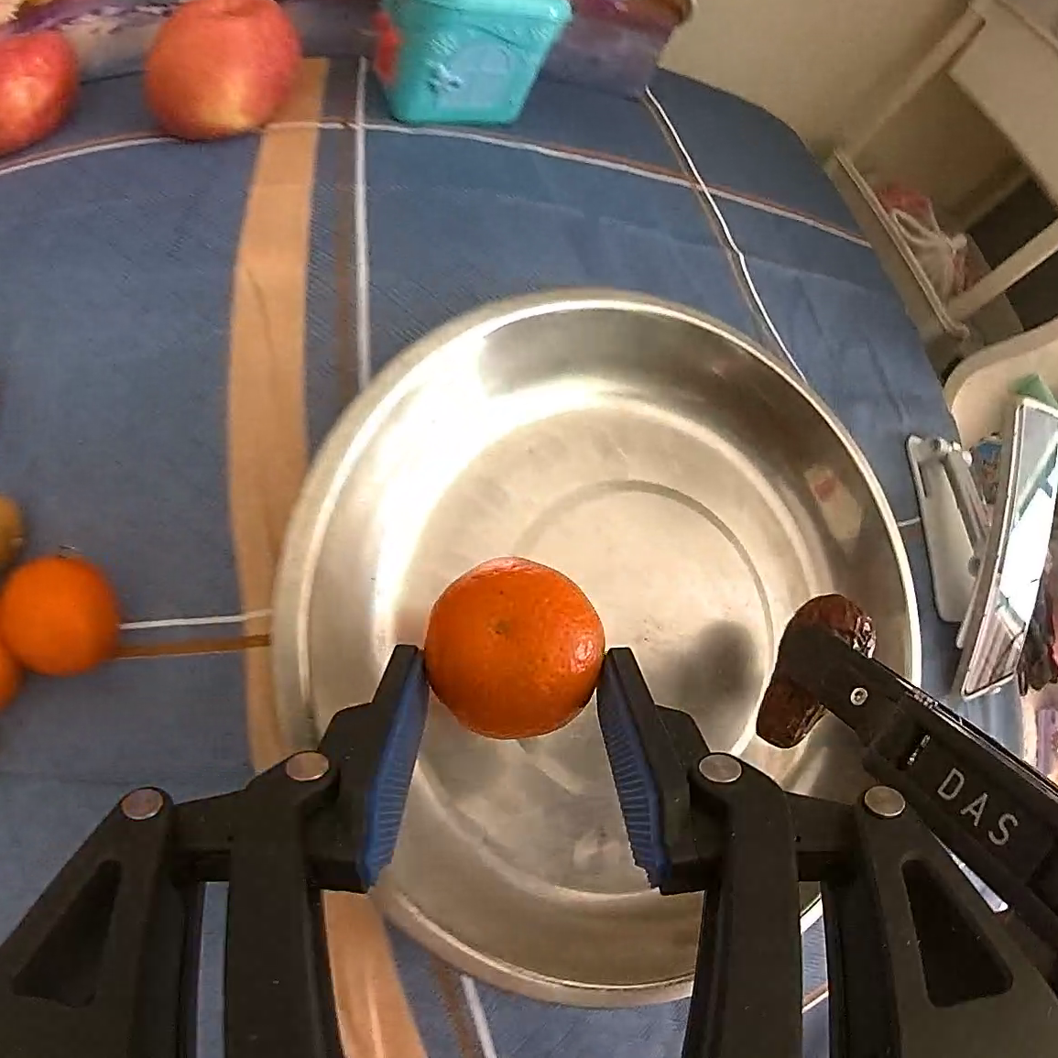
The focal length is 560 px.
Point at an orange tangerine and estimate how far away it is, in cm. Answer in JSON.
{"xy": [513, 647], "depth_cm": 10.6}
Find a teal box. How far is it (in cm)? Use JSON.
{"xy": [469, 51], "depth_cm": 19.5}
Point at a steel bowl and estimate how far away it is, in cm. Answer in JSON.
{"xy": [680, 379], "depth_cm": 20.5}
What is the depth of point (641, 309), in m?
0.18
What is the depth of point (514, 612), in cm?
11.0
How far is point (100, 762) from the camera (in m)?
0.12
